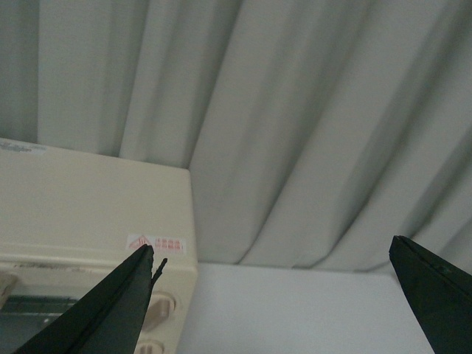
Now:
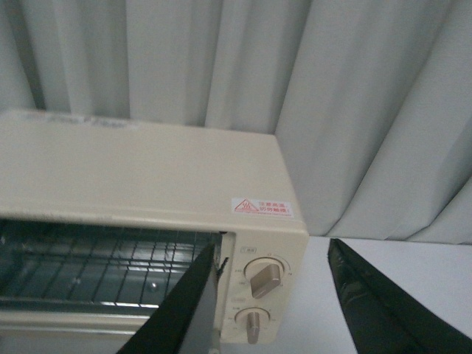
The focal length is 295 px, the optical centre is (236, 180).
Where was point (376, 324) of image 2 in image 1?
on the gripper
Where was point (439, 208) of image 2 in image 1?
[335, 240]
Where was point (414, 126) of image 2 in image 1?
[309, 170]
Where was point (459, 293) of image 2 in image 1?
[349, 316]
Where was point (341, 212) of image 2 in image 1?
[251, 242]
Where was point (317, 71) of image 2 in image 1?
[226, 115]
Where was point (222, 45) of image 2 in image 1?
[137, 83]
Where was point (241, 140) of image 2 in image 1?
[153, 173]
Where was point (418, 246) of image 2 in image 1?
[320, 273]
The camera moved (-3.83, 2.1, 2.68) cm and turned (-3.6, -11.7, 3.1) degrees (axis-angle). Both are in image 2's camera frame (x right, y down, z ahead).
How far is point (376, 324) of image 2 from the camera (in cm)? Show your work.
In image 1: it moves with the camera, so can't triangulate
Estimated depth ≈ 7.1 cm
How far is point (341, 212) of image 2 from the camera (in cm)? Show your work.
In image 1: (251, 242)
Lens distortion: small
With the camera's turn undone = (251, 242) rotated by (3.6, 11.7, -3.1) degrees = (315, 222)
Shift in x = 315 - 341 = -26 px
Pixels from centre = 315 - 236 = 79 px
Depth = (focal length × move right - pixels from centre × move ahead) / shift = (295 × (-3.83) - 79 × 2.68) / (-26) = (-1129.85 - 211.72) / (-26) = -1341.57 / (-26) = 51.6 cm
